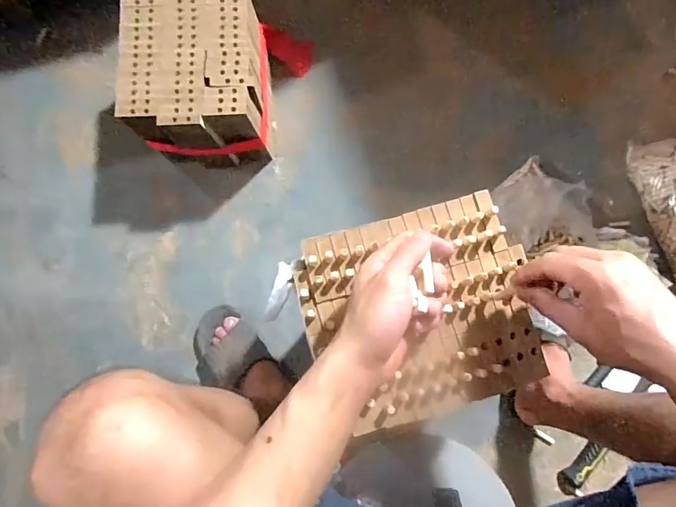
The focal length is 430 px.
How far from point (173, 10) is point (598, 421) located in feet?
2.83

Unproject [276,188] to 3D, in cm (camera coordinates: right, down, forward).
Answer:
(-11.8, -12.9, 86.9)

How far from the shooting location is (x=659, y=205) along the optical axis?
717 millimetres

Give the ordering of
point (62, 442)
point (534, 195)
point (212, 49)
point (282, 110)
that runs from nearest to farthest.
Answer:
point (62, 442) → point (212, 49) → point (534, 195) → point (282, 110)

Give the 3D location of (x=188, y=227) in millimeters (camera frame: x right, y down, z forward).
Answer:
(-281, -50, 853)

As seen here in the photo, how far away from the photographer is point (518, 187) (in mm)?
773

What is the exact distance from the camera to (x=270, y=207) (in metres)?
0.86

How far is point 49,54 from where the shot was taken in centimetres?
90.0

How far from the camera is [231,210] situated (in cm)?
85.8

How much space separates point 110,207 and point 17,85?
30.8cm

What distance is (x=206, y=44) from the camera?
0.69m

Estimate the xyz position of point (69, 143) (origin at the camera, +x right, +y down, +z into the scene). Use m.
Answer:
(-0.543, -0.224, 0.938)

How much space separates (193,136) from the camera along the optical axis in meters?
0.78

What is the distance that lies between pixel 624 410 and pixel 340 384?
16.69 inches

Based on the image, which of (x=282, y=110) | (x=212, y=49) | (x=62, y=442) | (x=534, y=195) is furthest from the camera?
(x=282, y=110)

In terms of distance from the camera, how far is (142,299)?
0.82m

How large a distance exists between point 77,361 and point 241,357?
1.169 ft

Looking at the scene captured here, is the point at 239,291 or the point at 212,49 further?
the point at 239,291

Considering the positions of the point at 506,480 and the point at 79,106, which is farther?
the point at 79,106

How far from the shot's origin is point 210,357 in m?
0.77

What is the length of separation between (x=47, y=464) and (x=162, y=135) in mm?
581

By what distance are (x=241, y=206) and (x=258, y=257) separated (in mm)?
105

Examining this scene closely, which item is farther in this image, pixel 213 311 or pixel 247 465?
pixel 213 311
